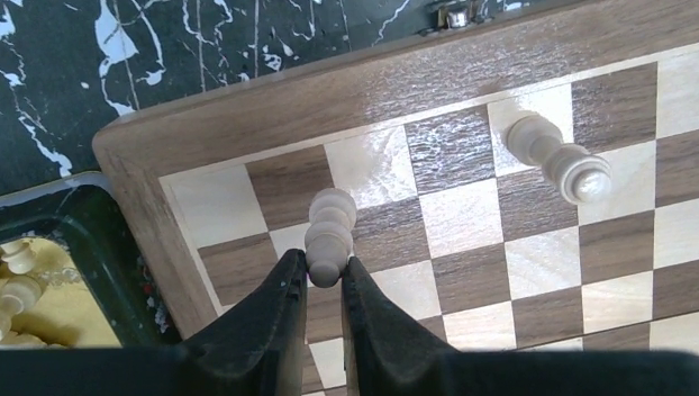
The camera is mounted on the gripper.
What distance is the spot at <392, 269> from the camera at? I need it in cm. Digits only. 20.4
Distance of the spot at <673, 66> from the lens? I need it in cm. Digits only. 17.6
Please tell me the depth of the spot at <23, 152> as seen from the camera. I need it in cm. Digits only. 20.0
